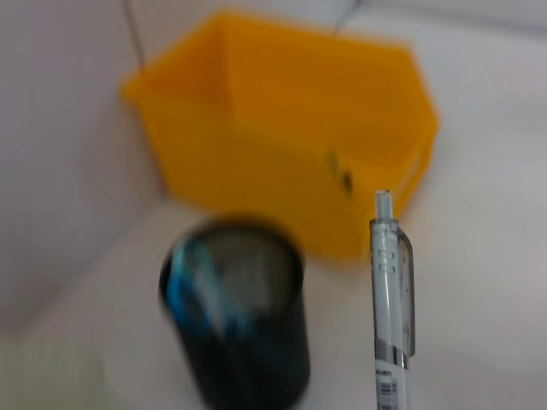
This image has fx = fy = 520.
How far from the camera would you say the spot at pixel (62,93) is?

Close to 35.6 cm.

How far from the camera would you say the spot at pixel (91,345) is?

Close to 33.7 cm.

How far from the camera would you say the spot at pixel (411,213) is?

Close to 39.1 cm.

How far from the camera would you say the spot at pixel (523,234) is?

Close to 37.4 cm.

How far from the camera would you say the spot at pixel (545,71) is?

Close to 49.2 cm.

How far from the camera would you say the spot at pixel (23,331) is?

Close to 34.9 cm.

